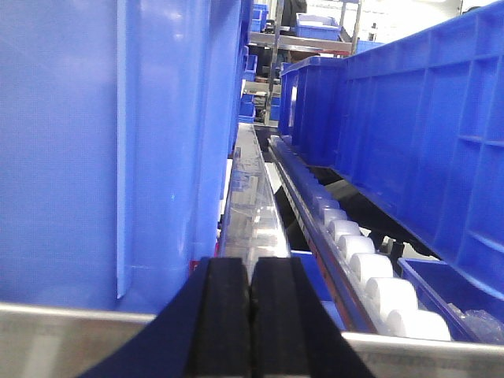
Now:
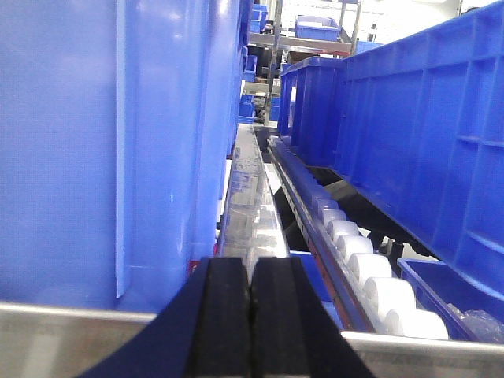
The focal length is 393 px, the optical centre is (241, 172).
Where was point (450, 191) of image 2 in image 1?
[451, 191]
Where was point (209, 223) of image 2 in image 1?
[210, 223]
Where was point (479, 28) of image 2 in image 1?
[482, 27]
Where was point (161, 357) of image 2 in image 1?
on the gripper
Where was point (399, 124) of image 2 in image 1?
[401, 124]
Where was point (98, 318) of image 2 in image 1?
[98, 319]
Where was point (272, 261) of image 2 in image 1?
on the gripper
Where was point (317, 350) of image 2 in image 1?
on the gripper
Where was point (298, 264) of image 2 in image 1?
on the gripper
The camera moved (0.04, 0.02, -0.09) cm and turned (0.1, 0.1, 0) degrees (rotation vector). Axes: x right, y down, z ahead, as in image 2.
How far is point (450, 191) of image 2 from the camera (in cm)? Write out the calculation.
Same point in image 1: (451, 191)
Lens distortion: small
Corrected for the turn = (451, 191) rotated by (-0.1, -0.1, 0) degrees = (450, 192)
Disparity in y = 192 - 191 = 1 px, too small to triangulate
Estimated depth ~ 25.4 cm
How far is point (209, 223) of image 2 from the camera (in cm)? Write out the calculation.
Same point in image 1: (210, 223)
Lens distortion: small
Corrected for the turn = (210, 223) rotated by (-0.1, -0.1, 0) degrees = (209, 224)
Disparity in y = 224 - 223 = 1 px, too small to triangulate
Estimated depth ~ 25.9 cm
